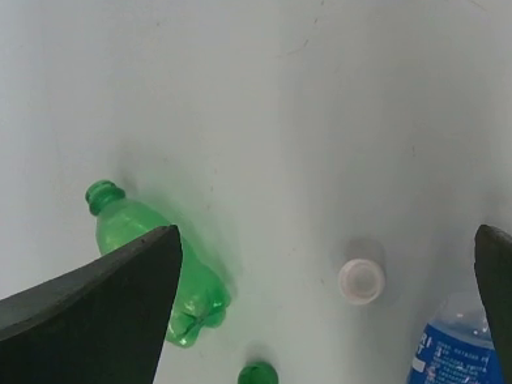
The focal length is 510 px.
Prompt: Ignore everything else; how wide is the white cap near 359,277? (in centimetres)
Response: About 3.4 cm

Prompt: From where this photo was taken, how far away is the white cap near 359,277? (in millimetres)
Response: About 358 mm

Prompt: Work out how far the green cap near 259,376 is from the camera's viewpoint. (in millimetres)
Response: About 390 mm

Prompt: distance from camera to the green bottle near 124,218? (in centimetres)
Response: About 40.3 cm

